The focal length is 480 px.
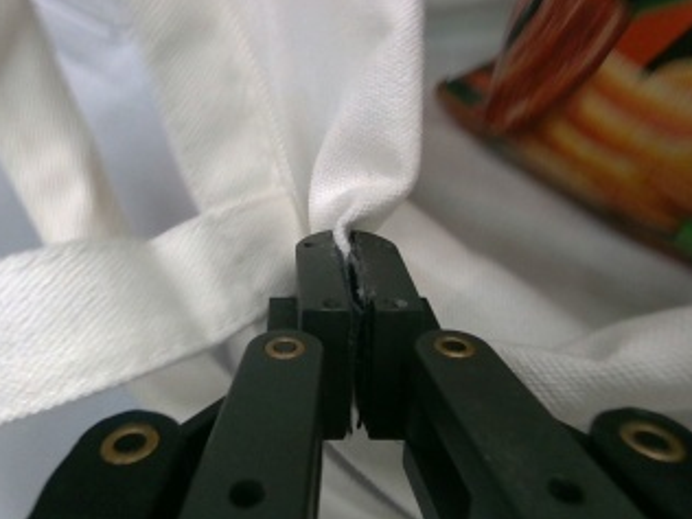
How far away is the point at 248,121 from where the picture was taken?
0.148m

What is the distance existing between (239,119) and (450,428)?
0.385 feet

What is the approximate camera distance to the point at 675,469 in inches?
2.23

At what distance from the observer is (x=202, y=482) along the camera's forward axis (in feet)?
0.158

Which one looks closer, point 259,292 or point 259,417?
point 259,417

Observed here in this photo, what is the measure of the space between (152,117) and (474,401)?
19.9 centimetres

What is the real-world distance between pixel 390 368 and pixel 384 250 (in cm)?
3.1

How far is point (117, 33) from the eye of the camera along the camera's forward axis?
0.794ft

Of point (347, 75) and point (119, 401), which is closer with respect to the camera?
point (347, 75)

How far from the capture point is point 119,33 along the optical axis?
0.242 m

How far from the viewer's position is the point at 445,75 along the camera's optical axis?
214mm

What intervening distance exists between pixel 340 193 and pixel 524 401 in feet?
0.237

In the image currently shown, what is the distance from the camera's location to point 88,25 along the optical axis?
0.809ft

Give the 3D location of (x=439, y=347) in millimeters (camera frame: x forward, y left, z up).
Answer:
(73, -14, -13)

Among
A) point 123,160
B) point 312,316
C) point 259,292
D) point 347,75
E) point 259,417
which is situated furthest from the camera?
point 123,160

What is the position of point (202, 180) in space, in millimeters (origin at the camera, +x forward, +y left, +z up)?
(144, 44, 24)

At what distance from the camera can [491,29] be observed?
21.5cm

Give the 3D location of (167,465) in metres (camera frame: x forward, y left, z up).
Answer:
(0.054, 0.021, -0.024)

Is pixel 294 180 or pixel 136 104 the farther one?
pixel 136 104

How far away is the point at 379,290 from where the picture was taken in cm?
8.6

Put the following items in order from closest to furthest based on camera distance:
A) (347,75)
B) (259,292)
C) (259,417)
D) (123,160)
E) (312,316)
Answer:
(259,417)
(312,316)
(347,75)
(259,292)
(123,160)

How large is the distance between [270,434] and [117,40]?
0.830ft

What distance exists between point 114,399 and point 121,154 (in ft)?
0.347
